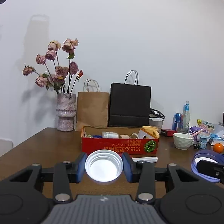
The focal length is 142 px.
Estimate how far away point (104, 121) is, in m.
0.905
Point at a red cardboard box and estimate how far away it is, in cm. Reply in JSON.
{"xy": [118, 146], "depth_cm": 56.0}
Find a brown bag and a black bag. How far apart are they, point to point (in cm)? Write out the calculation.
Brown bag: pixel (93, 108), depth ~ 91.2 cm
Black bag: pixel (130, 104), depth ~ 86.8 cm
Difference across the image ~ 23.4 cm
Depth difference = 91.2 - 86.8 = 4.4 cm
Distance = sqrt(difference across the image**2 + depth difference**2) = sqrt(23.4**2 + 4.4**2) = 23.8 cm
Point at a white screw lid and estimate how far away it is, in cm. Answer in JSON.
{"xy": [104, 167], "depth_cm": 14.5}
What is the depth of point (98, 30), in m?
0.889
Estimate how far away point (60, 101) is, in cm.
84.3
